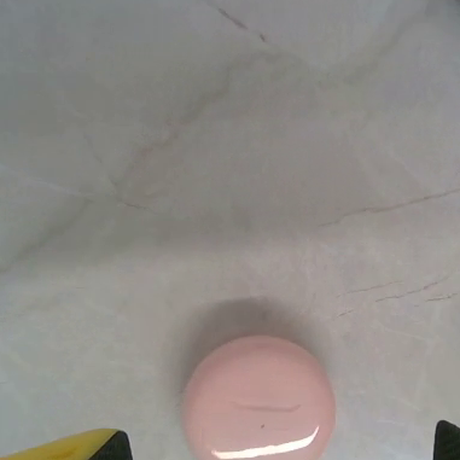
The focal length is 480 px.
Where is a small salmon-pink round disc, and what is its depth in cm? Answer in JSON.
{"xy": [257, 395], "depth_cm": 14.4}
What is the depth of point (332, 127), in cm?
16.1
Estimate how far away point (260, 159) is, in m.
0.158
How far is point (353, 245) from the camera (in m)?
0.166
